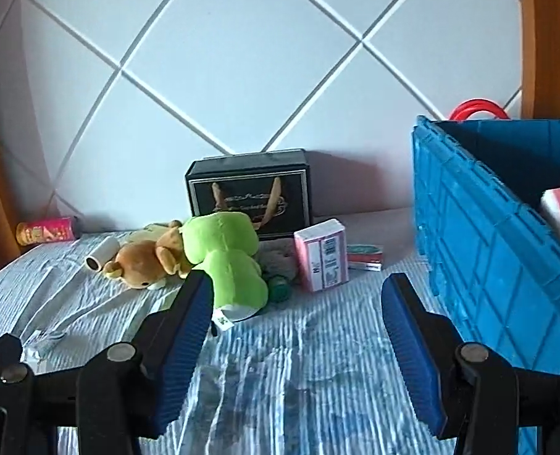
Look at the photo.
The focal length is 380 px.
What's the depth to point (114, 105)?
870 mm.
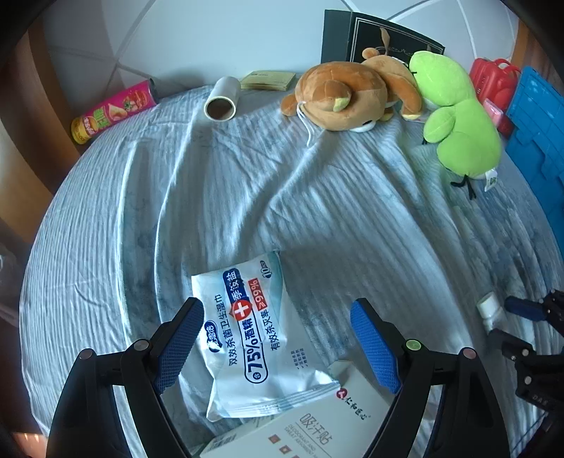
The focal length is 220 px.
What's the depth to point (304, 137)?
253 mm.
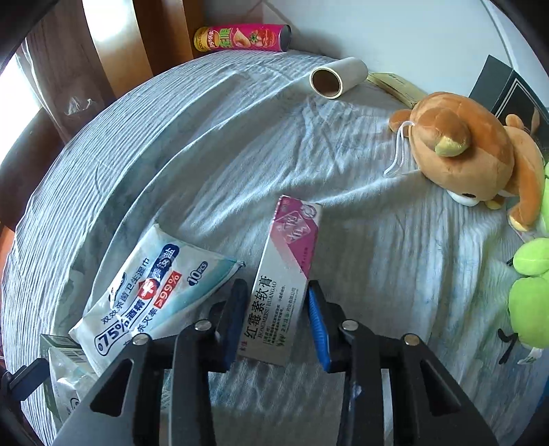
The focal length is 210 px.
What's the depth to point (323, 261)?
134 mm.
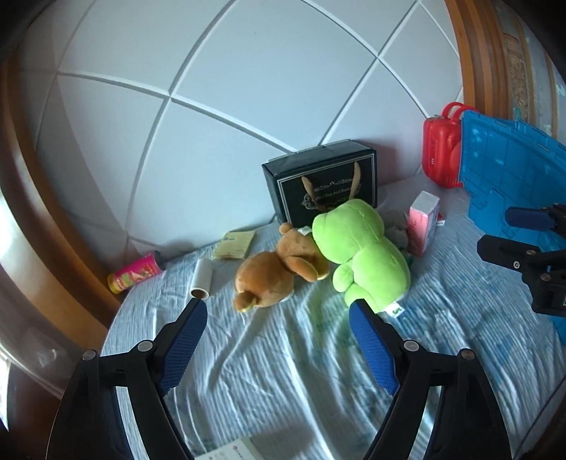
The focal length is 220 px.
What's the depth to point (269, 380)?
311 mm.
